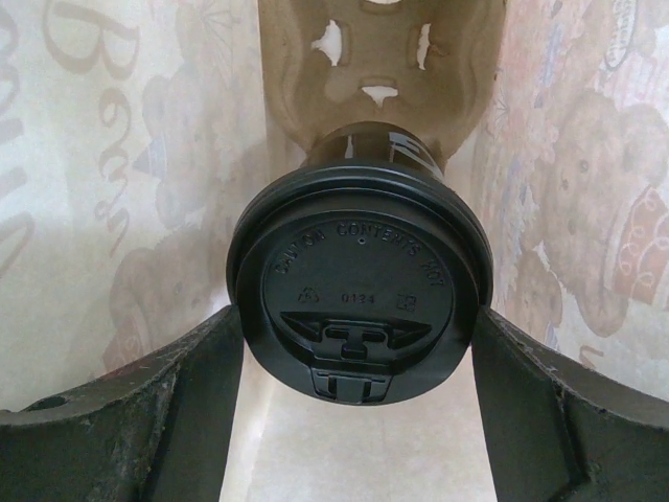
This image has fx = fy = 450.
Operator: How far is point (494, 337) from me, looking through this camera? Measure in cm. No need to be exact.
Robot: 12 cm
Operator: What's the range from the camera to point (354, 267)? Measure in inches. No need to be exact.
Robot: 5 in
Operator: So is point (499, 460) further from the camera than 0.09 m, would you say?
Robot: yes
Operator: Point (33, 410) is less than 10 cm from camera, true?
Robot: yes
